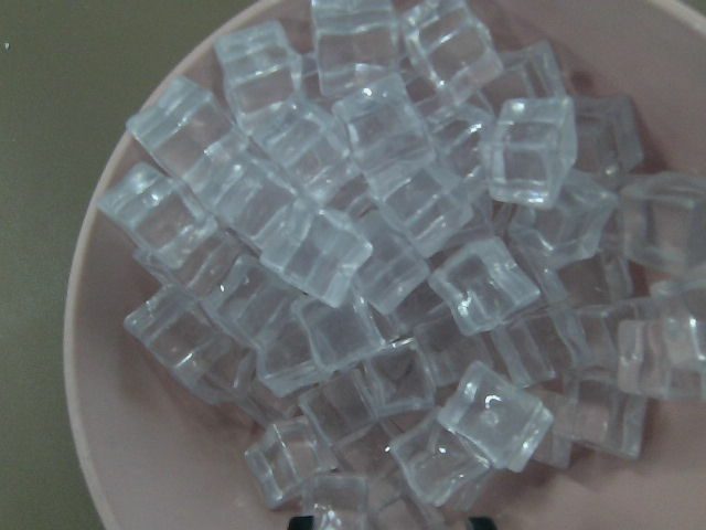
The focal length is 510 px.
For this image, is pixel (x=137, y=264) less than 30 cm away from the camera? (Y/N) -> Y
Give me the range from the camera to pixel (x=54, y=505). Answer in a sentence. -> In this image, the depth of pixel (x=54, y=505) is roughly 25.5 cm.
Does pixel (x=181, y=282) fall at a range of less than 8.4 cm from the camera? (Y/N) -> N
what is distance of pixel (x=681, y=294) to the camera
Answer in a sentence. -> Looking through the camera, pixel (x=681, y=294) is about 14.9 cm away.
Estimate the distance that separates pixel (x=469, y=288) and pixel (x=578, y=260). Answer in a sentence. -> The vector from pixel (x=469, y=288) to pixel (x=578, y=260) has a length of 3.5 cm.
